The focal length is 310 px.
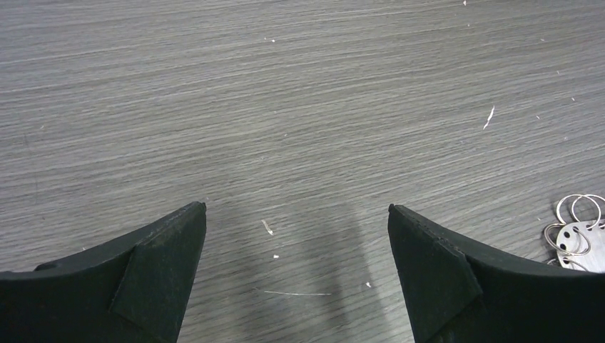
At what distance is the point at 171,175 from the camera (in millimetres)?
189

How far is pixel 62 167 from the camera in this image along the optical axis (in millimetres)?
183

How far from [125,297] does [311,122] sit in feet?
0.52

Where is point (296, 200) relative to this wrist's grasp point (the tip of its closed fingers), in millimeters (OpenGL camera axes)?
(-1, 1, -42)

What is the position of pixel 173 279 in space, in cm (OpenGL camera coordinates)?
(-4.6, -3.8, -10.9)

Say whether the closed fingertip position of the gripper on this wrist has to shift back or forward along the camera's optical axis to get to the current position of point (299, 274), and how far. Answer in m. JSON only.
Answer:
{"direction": "forward", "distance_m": 0.025}

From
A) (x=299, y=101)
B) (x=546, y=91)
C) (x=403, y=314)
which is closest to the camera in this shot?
(x=403, y=314)

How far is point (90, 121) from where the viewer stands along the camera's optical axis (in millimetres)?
197

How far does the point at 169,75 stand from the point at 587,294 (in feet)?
0.78

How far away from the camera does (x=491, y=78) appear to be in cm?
25.0

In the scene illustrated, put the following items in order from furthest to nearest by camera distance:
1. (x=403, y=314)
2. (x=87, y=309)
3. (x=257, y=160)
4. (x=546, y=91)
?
1. (x=546, y=91)
2. (x=257, y=160)
3. (x=403, y=314)
4. (x=87, y=309)

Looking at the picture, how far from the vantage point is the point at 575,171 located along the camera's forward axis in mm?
224

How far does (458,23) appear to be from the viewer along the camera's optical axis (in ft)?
0.89

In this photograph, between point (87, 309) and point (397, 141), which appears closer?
point (87, 309)

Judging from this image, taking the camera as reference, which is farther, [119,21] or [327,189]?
[119,21]

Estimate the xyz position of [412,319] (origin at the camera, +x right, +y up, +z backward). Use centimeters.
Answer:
(4.3, -5.7, -12.0)

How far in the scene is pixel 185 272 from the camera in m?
0.12

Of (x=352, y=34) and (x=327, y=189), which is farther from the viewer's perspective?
(x=352, y=34)

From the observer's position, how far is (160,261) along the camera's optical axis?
3.95 inches

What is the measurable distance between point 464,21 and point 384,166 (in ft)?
0.57

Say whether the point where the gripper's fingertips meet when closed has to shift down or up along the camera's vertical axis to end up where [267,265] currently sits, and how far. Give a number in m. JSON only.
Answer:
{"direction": "down", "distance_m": 0.034}

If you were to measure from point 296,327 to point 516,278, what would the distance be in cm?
12.8

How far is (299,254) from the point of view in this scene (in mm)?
179

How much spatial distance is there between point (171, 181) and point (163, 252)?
0.10m

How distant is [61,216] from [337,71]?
0.663 ft

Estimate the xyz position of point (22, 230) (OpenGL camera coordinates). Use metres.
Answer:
(-0.154, -0.031, -0.168)

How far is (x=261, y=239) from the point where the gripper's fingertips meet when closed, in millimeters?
43
